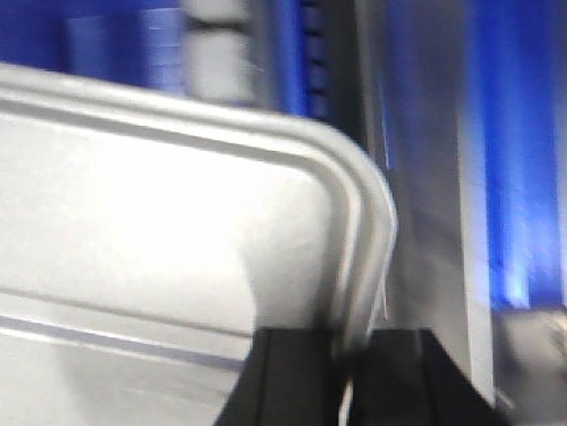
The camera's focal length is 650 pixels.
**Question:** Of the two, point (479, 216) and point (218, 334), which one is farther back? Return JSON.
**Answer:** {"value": "point (479, 216)"}

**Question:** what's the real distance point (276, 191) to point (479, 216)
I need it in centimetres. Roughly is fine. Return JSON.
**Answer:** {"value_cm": 16}

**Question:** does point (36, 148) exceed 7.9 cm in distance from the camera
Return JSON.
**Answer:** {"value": true}

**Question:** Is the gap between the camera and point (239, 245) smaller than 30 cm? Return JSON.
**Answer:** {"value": true}

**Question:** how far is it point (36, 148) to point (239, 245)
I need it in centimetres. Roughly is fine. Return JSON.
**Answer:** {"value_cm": 4}

